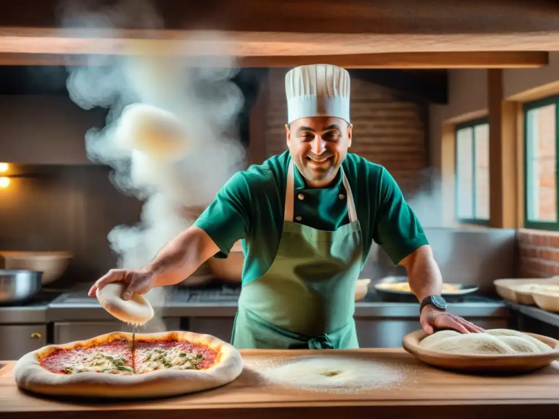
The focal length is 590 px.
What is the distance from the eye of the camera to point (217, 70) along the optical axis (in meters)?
4.36

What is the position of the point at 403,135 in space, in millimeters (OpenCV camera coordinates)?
(1460, -875, 6897)

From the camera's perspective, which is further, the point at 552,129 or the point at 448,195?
the point at 448,195

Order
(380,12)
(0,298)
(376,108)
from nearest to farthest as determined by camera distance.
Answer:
(380,12), (0,298), (376,108)

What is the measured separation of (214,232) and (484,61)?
7.16 ft

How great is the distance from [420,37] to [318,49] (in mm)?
427

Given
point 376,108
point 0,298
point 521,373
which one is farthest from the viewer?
point 376,108

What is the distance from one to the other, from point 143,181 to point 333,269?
6.92 feet

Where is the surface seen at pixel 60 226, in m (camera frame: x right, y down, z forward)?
(-1.72, 0.13, 4.61)

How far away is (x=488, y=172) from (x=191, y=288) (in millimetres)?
2923

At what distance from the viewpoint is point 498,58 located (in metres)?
3.45

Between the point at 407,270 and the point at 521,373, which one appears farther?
the point at 407,270

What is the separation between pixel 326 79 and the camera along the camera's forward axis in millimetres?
2255

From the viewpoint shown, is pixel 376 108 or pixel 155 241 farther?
pixel 376 108

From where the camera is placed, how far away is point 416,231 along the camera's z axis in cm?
230

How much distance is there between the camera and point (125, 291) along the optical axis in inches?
69.1

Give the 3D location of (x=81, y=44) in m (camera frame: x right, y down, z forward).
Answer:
(-0.80, -0.66, 2.35)

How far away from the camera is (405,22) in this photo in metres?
2.23

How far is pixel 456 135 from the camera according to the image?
6219 millimetres

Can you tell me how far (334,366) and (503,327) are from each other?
2.11 meters

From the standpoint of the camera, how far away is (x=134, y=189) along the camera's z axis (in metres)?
4.64

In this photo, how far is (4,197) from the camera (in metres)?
4.52

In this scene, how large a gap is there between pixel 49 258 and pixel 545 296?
326 cm
